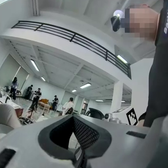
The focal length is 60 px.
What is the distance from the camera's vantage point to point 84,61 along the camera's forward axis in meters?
1.742

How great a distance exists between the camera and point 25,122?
135.1cm

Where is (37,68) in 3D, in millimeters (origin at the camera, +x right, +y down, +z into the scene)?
(-2604, -941, 2781)

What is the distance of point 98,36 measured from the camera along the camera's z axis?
2.696 metres

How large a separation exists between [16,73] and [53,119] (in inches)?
215.17

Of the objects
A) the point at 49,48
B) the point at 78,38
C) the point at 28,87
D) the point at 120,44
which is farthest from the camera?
the point at 28,87

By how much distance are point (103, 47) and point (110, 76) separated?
4.992ft

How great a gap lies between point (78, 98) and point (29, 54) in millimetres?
4265

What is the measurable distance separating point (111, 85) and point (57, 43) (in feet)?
9.581

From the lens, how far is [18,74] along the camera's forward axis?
9.586 ft

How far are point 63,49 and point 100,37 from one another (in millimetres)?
2372

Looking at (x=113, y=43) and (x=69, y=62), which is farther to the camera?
(x=113, y=43)

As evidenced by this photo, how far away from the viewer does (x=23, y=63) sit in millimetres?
3105

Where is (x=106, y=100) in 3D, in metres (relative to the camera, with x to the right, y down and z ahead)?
(1.754, 1.247, 4.653)

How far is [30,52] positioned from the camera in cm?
207.0

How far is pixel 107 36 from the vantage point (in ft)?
8.963

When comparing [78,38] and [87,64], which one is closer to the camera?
[87,64]

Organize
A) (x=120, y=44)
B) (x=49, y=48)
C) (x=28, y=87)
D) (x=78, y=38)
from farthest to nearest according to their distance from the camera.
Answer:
(x=28, y=87) → (x=120, y=44) → (x=78, y=38) → (x=49, y=48)

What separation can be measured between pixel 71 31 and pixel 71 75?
7.270 feet

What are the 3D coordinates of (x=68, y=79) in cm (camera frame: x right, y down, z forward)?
(-104.2, -34.7, 402.1)

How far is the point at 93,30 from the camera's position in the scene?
248.6cm

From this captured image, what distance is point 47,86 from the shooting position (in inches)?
167.47
